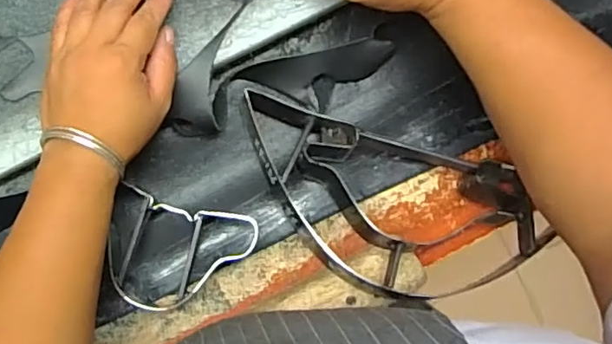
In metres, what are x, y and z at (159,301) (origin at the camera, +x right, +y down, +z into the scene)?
(-0.120, 0.105, 0.443)

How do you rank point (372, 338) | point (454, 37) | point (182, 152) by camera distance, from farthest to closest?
point (182, 152)
point (454, 37)
point (372, 338)

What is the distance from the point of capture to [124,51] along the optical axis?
36.2cm

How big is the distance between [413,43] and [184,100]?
0.197 m

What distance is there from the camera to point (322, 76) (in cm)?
48.0

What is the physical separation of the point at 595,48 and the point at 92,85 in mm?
315

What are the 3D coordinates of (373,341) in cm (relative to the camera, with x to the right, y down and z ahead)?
(2.9, 8.1, 27.8)

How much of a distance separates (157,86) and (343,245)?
0.653ft

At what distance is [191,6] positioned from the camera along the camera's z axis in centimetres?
42.6

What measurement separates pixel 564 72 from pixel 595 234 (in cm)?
10.0

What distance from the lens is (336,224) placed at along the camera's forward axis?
476mm

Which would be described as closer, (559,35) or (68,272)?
(68,272)

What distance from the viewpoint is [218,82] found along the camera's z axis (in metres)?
0.465

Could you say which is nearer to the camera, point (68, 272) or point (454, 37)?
point (68, 272)

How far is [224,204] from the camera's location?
46.2cm

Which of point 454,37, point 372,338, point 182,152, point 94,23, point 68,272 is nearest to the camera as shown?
point 372,338

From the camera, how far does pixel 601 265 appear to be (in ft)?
1.272

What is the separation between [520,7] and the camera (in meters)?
0.408

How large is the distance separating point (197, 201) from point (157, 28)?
14.3 centimetres

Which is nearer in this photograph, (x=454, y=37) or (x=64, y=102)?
(x=64, y=102)

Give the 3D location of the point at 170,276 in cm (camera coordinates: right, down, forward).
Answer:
(-11.1, 8.5, 44.2)

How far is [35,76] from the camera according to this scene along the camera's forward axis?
0.400 meters

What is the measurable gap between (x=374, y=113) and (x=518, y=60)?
120 millimetres
